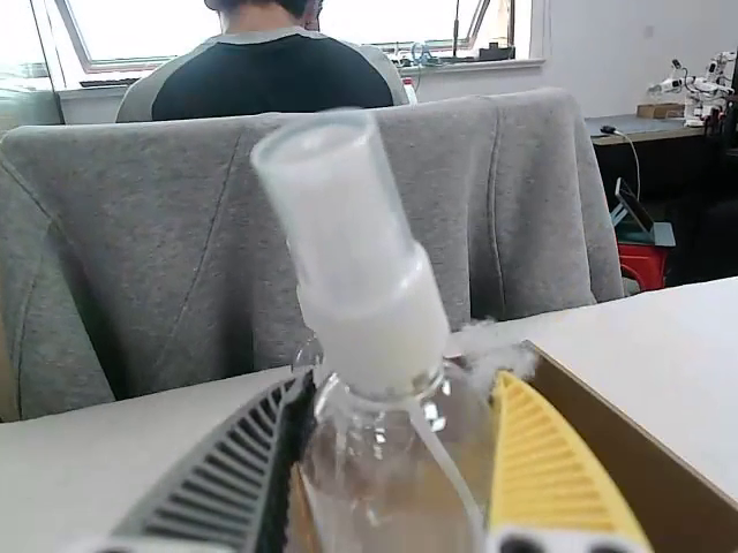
Between point (445, 57) and point (144, 68), the object deeper in the scene is point (445, 57).
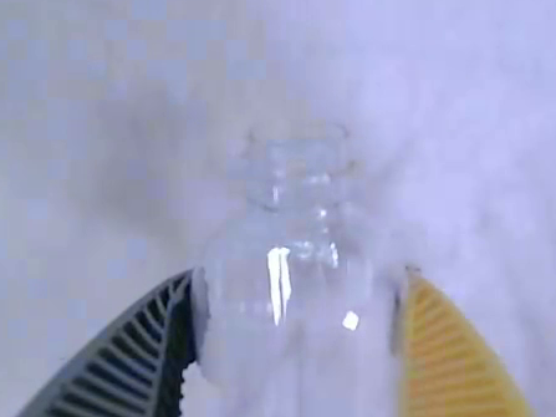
Between point (434, 384) and point (336, 314), the object deeper in the scene is point (336, 314).
